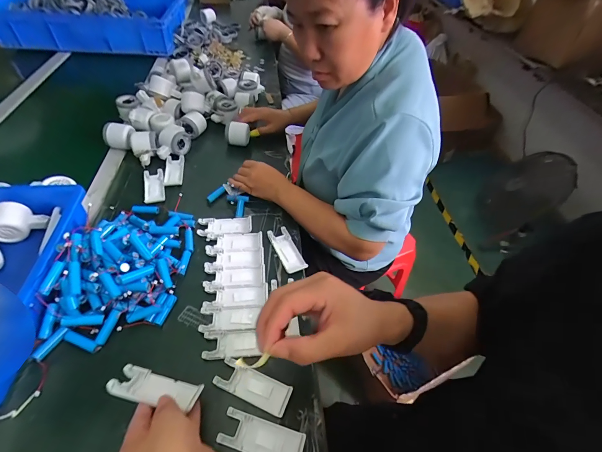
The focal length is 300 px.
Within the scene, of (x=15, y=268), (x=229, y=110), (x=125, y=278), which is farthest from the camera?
(x=229, y=110)

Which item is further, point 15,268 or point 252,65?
point 252,65

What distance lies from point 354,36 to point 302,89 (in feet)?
3.251

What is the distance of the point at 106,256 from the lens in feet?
1.507

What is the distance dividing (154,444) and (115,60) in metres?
1.406

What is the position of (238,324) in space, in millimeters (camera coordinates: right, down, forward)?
(-101, 157, 476)

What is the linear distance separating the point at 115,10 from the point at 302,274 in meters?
1.501

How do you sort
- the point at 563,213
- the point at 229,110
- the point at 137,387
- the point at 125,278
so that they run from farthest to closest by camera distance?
the point at 563,213
the point at 229,110
the point at 125,278
the point at 137,387

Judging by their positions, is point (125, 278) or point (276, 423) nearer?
point (276, 423)

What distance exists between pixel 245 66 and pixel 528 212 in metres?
1.567

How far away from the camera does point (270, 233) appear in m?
0.598

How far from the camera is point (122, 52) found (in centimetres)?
117.1

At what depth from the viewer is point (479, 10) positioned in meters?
1.524

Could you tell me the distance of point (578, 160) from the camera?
1424 millimetres

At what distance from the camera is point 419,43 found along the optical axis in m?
0.522

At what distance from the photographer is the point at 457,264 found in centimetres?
162.6

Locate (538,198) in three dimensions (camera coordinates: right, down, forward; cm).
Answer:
(121.2, -14.2, 152.0)

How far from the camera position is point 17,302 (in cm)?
41.9

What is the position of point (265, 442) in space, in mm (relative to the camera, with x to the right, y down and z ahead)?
(-45, 272, 375)

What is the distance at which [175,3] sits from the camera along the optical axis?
1.352 metres

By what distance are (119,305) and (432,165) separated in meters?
0.568

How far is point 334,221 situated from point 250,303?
212 mm

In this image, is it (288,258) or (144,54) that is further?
(144,54)
